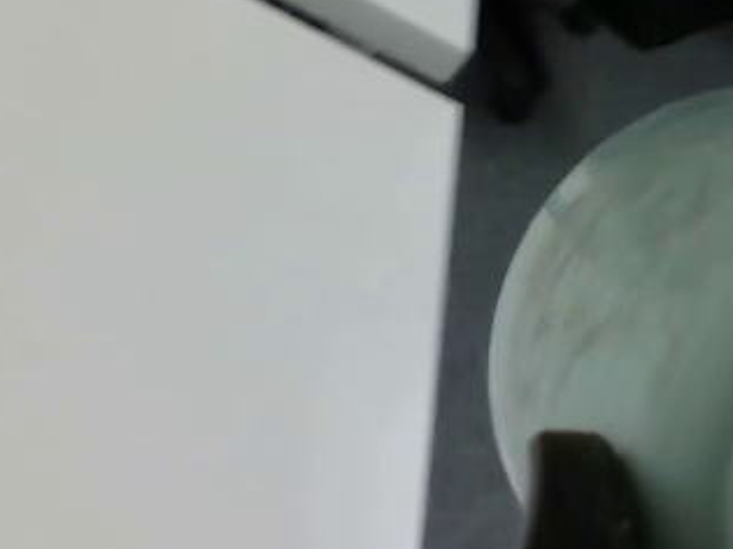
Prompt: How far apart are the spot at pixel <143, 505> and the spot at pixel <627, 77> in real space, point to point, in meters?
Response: 1.954 m

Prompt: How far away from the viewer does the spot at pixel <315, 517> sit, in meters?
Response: 0.607 m

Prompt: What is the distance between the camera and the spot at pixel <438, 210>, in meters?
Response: 0.772 m

